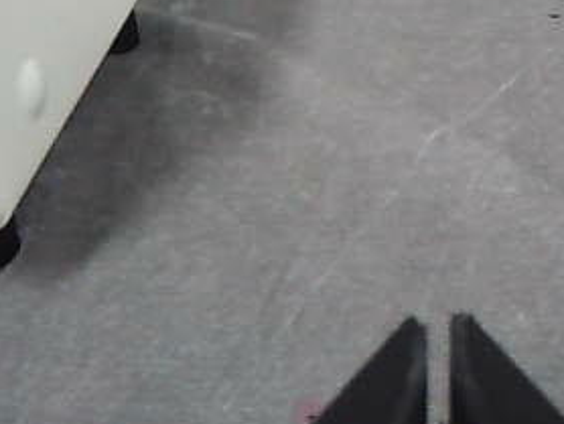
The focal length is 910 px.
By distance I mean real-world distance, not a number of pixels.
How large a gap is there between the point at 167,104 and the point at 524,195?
15.5cm

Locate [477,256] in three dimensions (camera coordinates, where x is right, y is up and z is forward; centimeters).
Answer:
(6.4, -1.5, 30.0)

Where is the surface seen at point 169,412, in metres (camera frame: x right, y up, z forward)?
(-0.030, -0.055, 0.267)

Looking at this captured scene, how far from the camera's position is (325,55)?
412 millimetres

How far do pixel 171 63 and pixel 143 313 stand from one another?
15.3 centimetres

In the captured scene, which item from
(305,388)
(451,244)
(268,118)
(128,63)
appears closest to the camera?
(305,388)

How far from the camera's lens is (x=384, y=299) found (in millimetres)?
291

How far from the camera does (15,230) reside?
32.7 centimetres

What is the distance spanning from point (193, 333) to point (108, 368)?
25mm

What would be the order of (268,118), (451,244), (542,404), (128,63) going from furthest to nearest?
(128,63) > (268,118) > (451,244) > (542,404)

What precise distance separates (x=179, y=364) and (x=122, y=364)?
17mm

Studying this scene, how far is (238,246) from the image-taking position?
31.7 centimetres

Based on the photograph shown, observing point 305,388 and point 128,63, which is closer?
point 305,388

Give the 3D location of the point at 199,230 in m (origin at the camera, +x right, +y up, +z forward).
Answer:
(-0.028, -0.006, 0.326)

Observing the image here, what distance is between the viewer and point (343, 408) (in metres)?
0.096

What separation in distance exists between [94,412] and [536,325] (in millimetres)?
128

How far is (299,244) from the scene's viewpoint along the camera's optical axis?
12.39 inches

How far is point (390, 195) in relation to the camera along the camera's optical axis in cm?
32.9

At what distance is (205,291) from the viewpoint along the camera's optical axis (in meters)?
0.302

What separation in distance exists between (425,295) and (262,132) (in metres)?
0.111

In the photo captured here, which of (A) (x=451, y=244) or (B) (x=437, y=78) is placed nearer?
(A) (x=451, y=244)

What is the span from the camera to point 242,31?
43.5 centimetres

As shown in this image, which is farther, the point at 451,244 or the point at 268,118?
the point at 268,118
